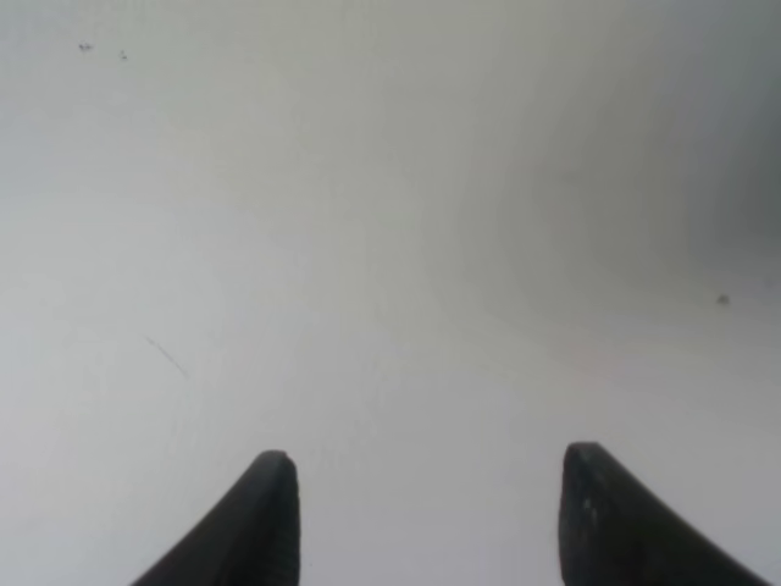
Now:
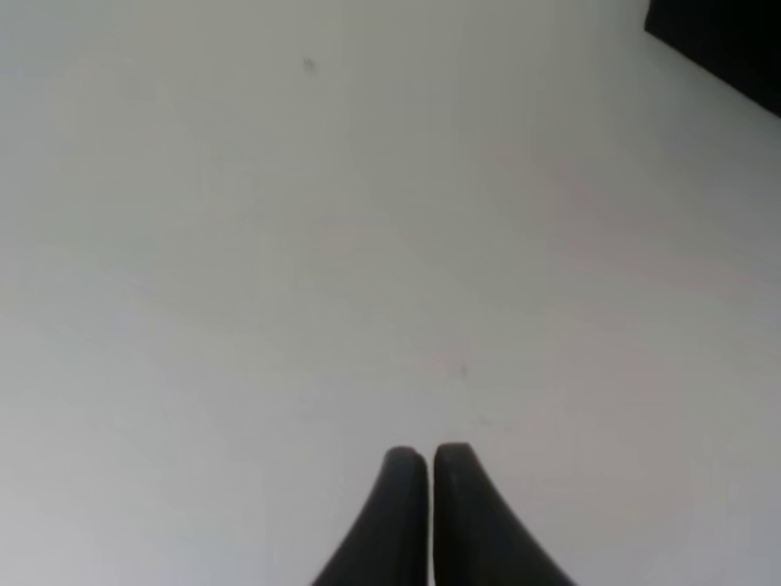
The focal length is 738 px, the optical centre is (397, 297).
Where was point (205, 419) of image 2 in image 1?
[454, 156]
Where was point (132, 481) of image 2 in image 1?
[349, 209]
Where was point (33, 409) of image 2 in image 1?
[255, 88]
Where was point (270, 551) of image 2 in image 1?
[484, 334]
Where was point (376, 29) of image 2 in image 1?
out of view
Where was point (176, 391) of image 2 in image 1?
[428, 110]
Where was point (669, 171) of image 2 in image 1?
out of view
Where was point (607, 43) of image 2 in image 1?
out of view
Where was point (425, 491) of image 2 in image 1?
on the gripper
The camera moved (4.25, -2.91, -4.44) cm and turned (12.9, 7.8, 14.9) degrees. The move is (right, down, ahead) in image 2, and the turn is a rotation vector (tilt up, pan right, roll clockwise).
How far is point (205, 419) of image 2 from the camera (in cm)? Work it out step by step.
Match in image 1: (454, 156)
Lens distortion: small
Without the rotation = (454, 156) rotated by (-12.9, -7.8, -14.9) degrees = (338, 325)
Shift in x = 338 - 205 = 133 px
Pixels from centre = 338 - 397 = -59 px
Depth = (focal length * move right - pixels from centre * move ahead) / shift = (738 * 4.25 - (-59) * (-4.44)) / 133 = (3136.5 - 261.96) / 133 = 2874.54 / 133 = 21.6 cm
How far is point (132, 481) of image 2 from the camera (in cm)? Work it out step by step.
Match in image 1: (349, 209)
Lens distortion: small
Without the rotation = (349, 209) rotated by (-12.9, -7.8, -14.9) degrees = (247, 403)
Shift in x = 247 - 132 = 115 px
Pixels from centre = 247 - 397 = -150 px
Depth = (focal length * move right - pixels from centre * move ahead) / shift = (738 * 4.25 - (-150) * (-4.44)) / 115 = (3136.5 - 666) / 115 = 2470.5 / 115 = 21.5 cm
